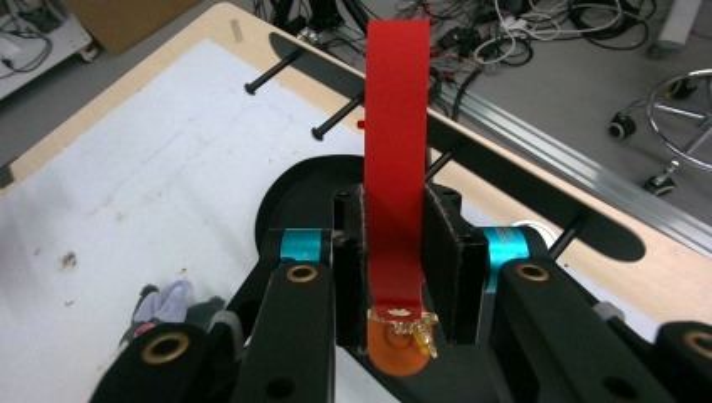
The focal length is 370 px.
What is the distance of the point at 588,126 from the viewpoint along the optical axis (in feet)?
3.63

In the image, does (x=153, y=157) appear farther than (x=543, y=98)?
No

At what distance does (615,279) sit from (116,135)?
626 millimetres

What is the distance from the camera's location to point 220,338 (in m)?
0.06

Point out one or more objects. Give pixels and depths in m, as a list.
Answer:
- peg (336, 120): 0.209 m
- red strap (395, 160): 0.096 m

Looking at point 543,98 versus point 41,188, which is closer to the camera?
point 41,188

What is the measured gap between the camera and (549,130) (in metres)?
1.13

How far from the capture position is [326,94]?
1.544 ft

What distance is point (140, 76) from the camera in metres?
0.59

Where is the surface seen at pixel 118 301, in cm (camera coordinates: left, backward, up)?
(25.6, -39.1, -10.9)

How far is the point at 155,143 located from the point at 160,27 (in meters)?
1.57

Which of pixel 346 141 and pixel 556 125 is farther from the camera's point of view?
pixel 556 125

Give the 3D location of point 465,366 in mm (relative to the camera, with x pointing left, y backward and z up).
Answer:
(-92, -303, -138)

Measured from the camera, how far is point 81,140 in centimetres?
52.4

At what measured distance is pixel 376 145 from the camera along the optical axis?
3.75 inches

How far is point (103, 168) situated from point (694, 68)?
157.0 centimetres

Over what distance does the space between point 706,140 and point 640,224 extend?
3.066 ft

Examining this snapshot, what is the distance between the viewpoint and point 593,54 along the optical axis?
122.1 centimetres
